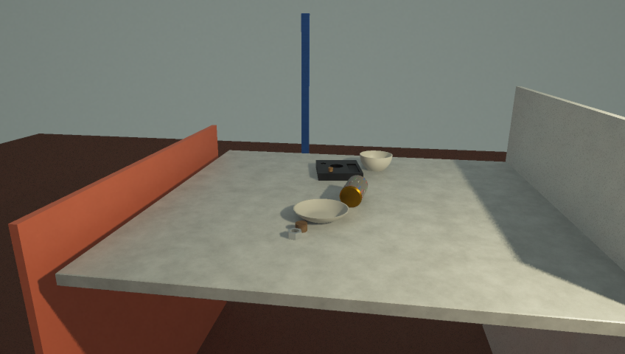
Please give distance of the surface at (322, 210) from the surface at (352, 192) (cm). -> 10.2
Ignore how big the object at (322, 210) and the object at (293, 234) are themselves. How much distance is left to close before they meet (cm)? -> 5.1
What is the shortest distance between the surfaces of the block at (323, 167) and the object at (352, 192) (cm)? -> 14.2
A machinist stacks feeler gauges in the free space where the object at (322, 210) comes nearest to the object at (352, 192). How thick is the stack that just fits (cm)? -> 2.6
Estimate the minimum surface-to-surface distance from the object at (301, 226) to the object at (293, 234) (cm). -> 1.2
